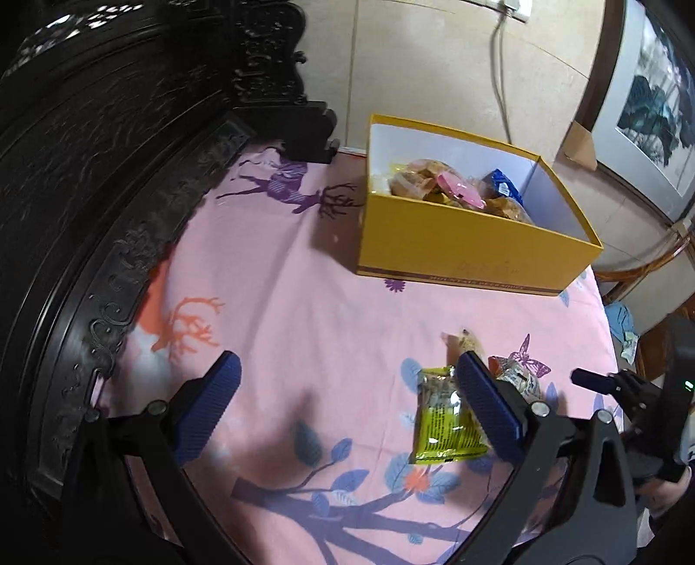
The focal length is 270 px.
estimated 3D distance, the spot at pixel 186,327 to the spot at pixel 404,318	242 millimetres.
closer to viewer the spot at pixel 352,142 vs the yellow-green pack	The yellow-green pack.
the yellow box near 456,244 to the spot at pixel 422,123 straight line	229 millimetres.
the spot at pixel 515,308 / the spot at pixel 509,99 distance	396 millimetres.
